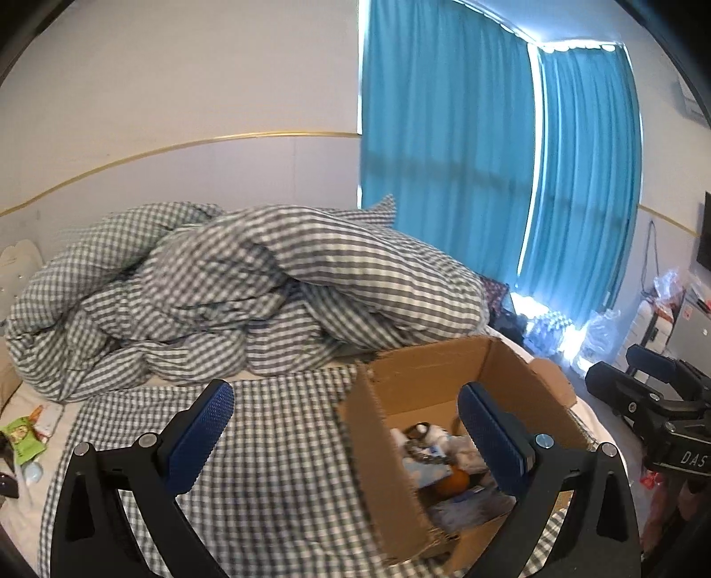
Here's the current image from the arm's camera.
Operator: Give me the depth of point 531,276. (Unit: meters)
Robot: Approx. 2.028 meters
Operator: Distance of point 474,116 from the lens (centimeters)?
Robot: Approx. 135.6 centimeters
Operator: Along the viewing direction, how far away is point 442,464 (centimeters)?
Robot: Approx. 30.4 centimeters
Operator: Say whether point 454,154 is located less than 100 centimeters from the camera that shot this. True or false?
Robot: False
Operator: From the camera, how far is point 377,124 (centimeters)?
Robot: Approx. 125.4 centimeters
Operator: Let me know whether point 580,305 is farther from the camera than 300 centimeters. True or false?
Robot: False
